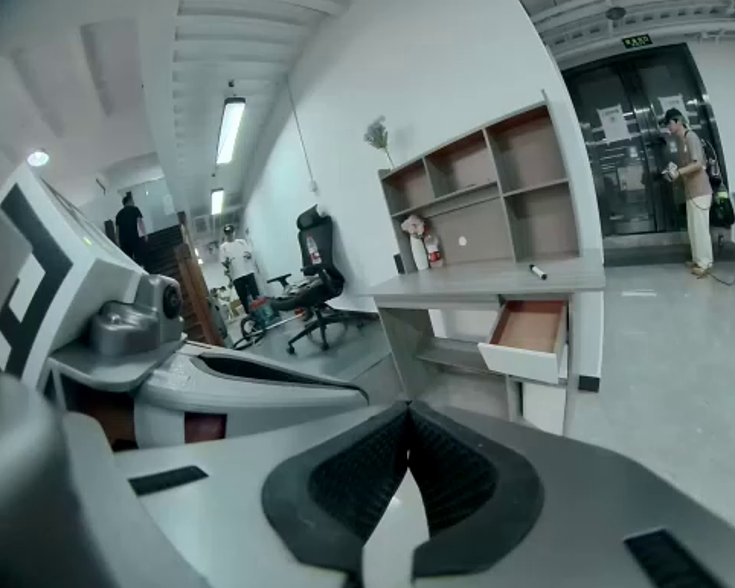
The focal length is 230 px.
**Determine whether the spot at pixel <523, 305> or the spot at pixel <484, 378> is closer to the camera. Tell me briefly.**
Going with the spot at pixel <523, 305>.

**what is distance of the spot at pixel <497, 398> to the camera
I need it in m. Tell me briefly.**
Its depth is about 1.03 m.

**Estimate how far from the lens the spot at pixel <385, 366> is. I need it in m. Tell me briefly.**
Somewhere near 1.36 m.

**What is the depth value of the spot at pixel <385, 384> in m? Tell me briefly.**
Around 1.34 m.

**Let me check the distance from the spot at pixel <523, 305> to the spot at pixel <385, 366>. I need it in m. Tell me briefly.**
Roughly 0.92 m.

